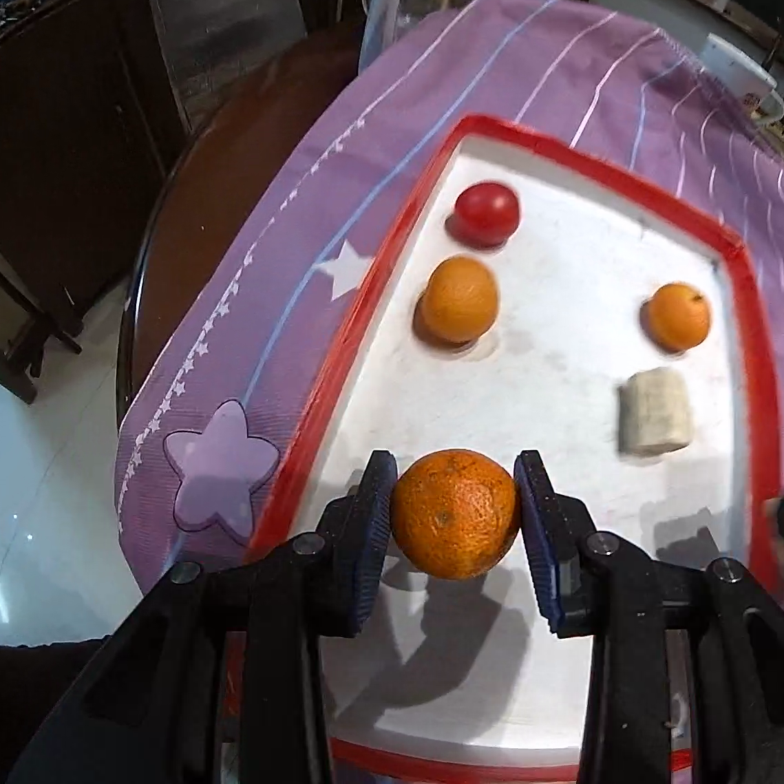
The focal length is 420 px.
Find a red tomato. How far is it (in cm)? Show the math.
Pixel: (487, 210)
Edge pixels: (455, 201), (516, 229)
Apparent size = sqrt((516 - 455)^2 + (229 - 201)^2) = 67 px
Actual size ≈ 3.2 cm
Distance = focal length * actual size / apparent size = 420 * 3.2 / 67 = 20.1 cm
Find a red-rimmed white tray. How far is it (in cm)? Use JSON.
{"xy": [595, 171], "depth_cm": 23.1}
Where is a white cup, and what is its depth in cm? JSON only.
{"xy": [737, 74], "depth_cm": 31.3}
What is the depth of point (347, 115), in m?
0.232
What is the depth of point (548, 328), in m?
0.195
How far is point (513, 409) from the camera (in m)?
0.172
